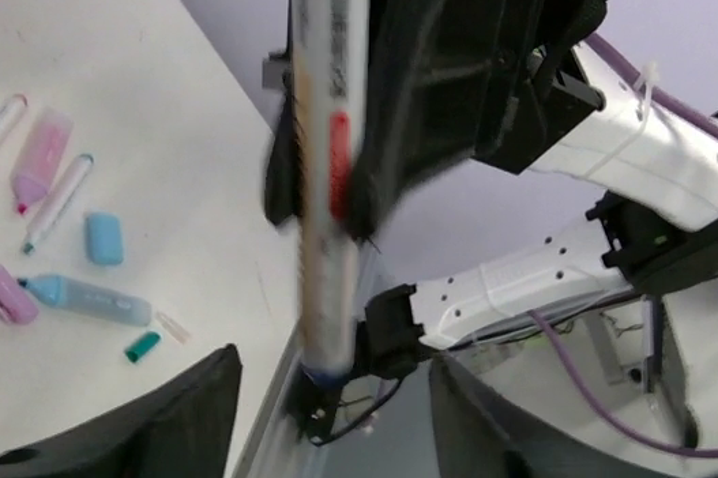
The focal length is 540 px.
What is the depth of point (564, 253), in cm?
46.8
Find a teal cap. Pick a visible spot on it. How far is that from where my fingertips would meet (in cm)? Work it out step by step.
Where the fingertips would meet: at (333, 363), depth ≈ 14.9 cm
Teal cap: at (146, 343), depth ≈ 43.1 cm
Ahead = object depth - fingertip depth = 43.1 - 14.9 = 28.2 cm
Right of the fingertips ≈ -16.3 cm
Down from the fingertips ≈ 1.8 cm
Distance = √(ahead² + right² + down²) = √(28.2² + (-16.3)² + 1.8²) = 32.6 cm
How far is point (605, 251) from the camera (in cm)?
44.4
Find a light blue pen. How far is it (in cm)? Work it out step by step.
Pixel: (59, 290)
Edges: (19, 282), (151, 314)
Size in the image = √((151 - 19)² + (314 - 282)²) = 136 px
Physical size ≈ 9.9 cm
Depth = focal length · physical size / size in the image = 540 · 9.9 / 136 = 39.3 cm
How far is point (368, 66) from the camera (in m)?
0.10
